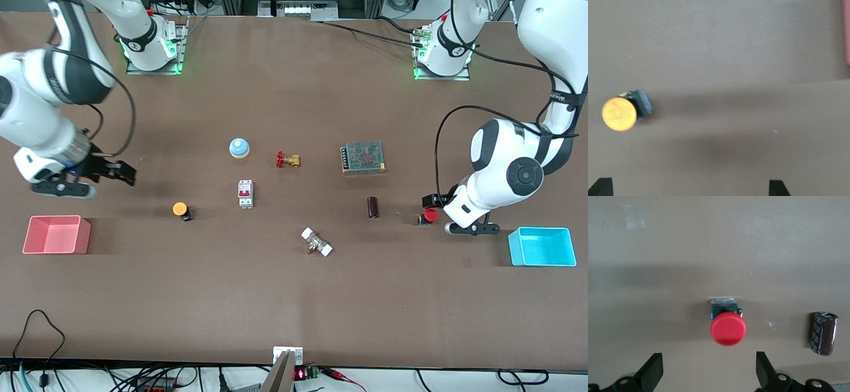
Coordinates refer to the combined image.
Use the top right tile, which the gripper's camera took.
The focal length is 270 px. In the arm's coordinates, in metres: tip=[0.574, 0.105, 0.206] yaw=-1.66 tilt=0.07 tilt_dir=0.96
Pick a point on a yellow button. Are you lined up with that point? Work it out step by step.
Yellow button: pixel (621, 113)
Going straight down, the gripper lands at: (710, 119)
Offset right in the picture ≈ -0.098 m
Offset up in the picture ≈ 0.023 m
Picture right, in the arm's axes = (cos(yaw), sin(yaw)) = (cos(-1.66), sin(-1.66)) = (-0.089, -0.996)
Picture up, in the arm's axes = (-sin(yaw), cos(yaw)) = (0.996, -0.089)
Move = offset right × picture right + offset up × picture up = -0.098 × (-0.089, -0.996) + 0.023 × (0.996, -0.089) = (0.032, 0.096) m
Goal = tip + move = (0.574, 0.105) + (0.032, 0.096) = (0.606, 0.201) m
Distance to move = √(0.032² + 0.096²) = 0.101 m
Lined up (within 0.02 m)? 0.101 ≥ 0.02, so no
